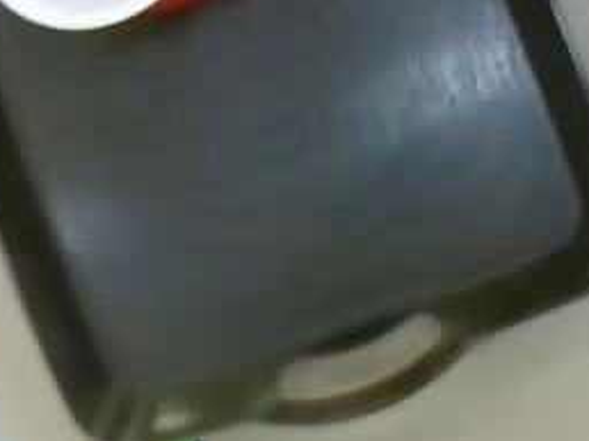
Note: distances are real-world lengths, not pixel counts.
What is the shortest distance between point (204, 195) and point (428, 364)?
131 mm

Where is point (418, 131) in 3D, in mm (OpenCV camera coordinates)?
(57, -40, 374)

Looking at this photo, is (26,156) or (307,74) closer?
(307,74)

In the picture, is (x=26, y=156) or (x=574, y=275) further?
(x=26, y=156)

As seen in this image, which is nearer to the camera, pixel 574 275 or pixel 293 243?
pixel 574 275

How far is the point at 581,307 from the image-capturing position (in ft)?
1.24

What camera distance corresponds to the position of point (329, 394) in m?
0.38

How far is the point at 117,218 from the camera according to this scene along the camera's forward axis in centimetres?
40.4

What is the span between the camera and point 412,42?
36.8 centimetres

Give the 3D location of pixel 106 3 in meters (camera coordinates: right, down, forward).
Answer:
(-0.082, -0.090, 0.338)

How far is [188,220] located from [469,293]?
138mm

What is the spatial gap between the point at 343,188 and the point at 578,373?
0.479 feet

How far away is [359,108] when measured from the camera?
377 mm

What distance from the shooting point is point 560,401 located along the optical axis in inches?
15.27

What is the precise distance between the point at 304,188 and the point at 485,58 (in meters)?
0.10

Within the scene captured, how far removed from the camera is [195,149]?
1.287 feet

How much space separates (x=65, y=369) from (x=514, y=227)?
230 millimetres

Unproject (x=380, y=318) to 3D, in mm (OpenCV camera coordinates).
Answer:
(40, 47, 392)

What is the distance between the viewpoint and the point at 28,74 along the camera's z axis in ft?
1.31

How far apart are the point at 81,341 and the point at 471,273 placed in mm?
198

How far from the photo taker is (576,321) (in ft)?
1.25
